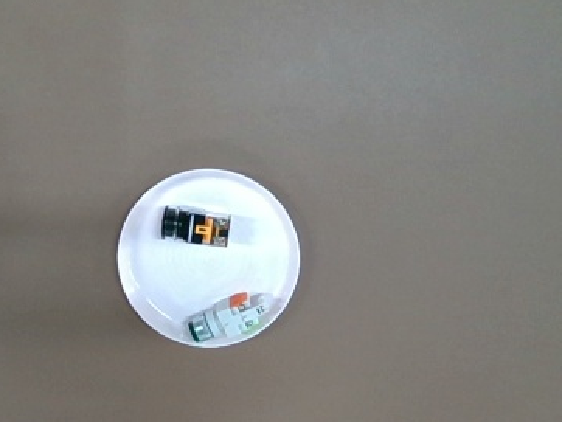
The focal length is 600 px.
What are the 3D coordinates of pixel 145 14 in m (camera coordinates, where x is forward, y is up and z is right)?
(0.584, 0.187, -0.131)

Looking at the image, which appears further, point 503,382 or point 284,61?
point 503,382

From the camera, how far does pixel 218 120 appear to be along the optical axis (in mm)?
603

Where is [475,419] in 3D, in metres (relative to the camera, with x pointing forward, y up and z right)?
(0.666, -0.231, 0.214)

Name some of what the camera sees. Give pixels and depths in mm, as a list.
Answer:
- small white plate [145, 276]: 615 mm
- orange switch [199, 227]: 577 mm

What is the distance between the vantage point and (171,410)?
0.639 m

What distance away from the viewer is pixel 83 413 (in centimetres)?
63.2

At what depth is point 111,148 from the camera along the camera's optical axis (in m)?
0.598

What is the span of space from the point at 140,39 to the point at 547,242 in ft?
1.501

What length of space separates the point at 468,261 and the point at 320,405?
0.219 meters

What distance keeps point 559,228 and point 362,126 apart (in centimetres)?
23.0

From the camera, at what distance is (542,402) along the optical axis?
0.669 meters

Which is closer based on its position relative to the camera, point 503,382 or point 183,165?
point 183,165

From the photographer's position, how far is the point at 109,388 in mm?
630

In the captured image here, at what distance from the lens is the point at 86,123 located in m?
0.593

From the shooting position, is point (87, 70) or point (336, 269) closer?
point (87, 70)

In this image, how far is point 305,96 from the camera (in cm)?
60.6

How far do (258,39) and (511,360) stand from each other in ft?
1.403
